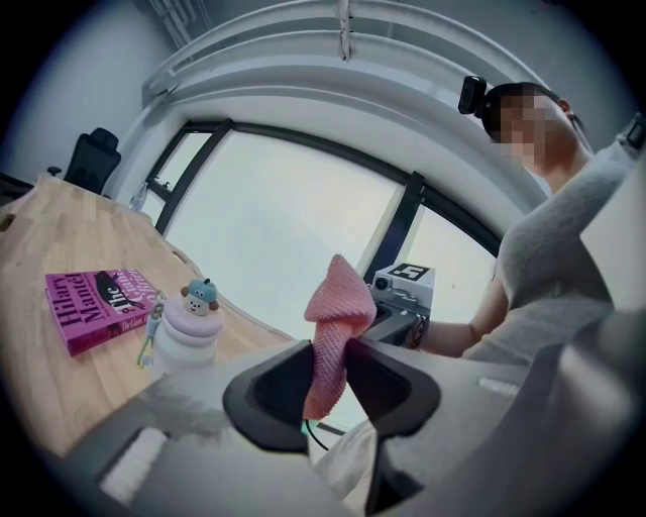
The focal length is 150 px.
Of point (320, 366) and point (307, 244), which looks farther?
point (307, 244)

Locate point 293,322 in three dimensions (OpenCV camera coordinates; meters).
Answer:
(-0.198, 0.349, 0.837)

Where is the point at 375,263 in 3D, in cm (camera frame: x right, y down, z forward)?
(24.2, 0.3, 73.8)

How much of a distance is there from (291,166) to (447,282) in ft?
4.16

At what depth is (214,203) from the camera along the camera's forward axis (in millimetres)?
960

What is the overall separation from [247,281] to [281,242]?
322mm

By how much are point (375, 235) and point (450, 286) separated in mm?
559

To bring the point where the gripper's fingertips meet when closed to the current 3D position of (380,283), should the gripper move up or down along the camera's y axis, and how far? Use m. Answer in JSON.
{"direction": "up", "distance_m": 0.024}

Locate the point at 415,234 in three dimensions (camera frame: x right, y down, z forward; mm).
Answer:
(515, -163, 813)

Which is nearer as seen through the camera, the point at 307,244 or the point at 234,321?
the point at 234,321

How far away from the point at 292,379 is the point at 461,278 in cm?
110.3

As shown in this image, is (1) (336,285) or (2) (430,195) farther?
(2) (430,195)

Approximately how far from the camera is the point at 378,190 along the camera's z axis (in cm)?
87.5

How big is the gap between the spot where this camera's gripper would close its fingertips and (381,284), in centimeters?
12.1

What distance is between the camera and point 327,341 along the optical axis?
88 mm

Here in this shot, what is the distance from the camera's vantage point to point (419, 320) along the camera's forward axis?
0.16m

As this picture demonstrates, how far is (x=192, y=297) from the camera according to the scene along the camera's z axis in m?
0.12

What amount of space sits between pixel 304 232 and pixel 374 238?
410 millimetres

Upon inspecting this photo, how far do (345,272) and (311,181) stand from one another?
98.9cm

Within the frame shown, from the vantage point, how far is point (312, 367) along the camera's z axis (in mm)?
85

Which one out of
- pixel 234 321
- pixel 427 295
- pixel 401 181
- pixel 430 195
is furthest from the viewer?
pixel 401 181

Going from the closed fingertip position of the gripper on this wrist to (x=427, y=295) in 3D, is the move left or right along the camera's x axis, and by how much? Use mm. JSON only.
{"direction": "right", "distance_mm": 117}

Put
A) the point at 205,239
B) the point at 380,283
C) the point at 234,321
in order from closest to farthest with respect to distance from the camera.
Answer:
1. the point at 380,283
2. the point at 234,321
3. the point at 205,239

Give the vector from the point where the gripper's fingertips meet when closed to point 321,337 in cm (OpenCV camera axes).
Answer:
(-1.2, -0.6, -1.9)

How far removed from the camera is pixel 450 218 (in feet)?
2.55

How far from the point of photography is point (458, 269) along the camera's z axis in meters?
0.77

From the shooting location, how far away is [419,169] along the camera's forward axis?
2.405 feet
